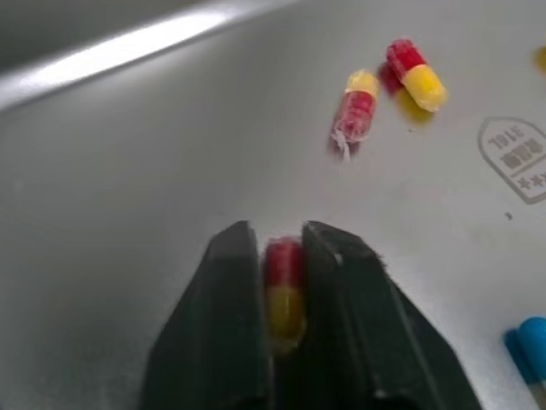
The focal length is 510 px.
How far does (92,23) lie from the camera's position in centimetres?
12.2

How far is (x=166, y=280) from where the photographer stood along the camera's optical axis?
0.333ft

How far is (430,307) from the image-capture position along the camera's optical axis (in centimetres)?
10.8

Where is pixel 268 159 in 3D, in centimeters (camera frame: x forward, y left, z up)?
(11.9, 0.1, 1.1)

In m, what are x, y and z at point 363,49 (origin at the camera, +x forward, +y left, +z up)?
(0.141, -0.025, 0.043)

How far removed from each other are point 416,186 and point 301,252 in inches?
1.51

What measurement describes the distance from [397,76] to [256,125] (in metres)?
0.040

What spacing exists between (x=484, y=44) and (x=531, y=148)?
36 millimetres

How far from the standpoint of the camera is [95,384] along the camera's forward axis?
9.1 cm

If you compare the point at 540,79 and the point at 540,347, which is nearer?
the point at 540,347

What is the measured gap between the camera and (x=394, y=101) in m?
0.133

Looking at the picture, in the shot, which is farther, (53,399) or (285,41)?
(285,41)

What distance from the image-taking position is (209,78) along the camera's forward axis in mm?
129

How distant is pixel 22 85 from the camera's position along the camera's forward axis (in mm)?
118

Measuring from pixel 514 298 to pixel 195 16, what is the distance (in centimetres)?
10.4

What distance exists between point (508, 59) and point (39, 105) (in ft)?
0.418

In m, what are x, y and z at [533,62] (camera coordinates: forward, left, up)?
(0.147, -0.074, 0.040)

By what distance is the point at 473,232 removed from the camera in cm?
11.8

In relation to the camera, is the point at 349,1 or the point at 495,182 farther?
the point at 349,1

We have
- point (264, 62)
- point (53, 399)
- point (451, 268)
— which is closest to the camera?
point (53, 399)

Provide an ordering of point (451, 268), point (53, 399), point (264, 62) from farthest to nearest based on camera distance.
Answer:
point (264, 62) > point (451, 268) > point (53, 399)

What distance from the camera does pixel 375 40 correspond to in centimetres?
14.3

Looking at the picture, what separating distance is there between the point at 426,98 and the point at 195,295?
0.260 feet
